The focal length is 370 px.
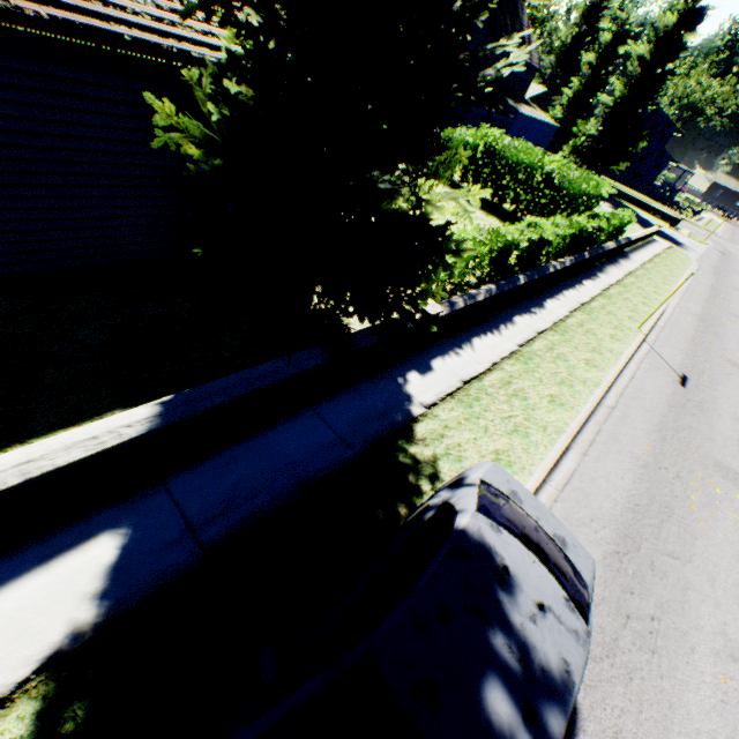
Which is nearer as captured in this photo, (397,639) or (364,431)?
(397,639)

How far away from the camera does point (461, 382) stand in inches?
293

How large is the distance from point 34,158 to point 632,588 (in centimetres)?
1031

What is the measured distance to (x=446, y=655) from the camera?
2.54 metres

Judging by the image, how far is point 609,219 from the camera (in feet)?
55.4

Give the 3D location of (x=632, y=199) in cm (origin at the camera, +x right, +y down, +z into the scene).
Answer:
(2784, -1805, 3916)

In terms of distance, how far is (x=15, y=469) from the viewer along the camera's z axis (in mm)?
3258

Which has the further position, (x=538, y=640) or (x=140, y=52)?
(x=140, y=52)

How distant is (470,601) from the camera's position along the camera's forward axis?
9.29 ft

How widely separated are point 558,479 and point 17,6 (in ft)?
31.3

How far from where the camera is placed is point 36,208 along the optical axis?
5.34 metres

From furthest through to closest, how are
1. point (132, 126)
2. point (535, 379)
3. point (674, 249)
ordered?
point (674, 249), point (535, 379), point (132, 126)

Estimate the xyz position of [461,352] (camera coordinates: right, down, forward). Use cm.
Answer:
(205, -37, 823)

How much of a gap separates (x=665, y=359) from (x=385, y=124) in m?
12.6

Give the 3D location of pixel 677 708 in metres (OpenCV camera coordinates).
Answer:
(3.65, 4.02, 4.39)

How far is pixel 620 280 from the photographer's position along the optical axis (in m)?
16.7

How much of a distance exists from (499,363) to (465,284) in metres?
2.23

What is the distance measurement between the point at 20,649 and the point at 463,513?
3.87m

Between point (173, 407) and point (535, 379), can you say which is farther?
point (535, 379)

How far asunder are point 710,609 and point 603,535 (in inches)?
67.2

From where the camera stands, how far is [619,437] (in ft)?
26.3

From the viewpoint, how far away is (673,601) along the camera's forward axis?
545cm

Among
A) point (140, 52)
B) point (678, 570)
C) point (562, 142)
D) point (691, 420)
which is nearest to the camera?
point (140, 52)
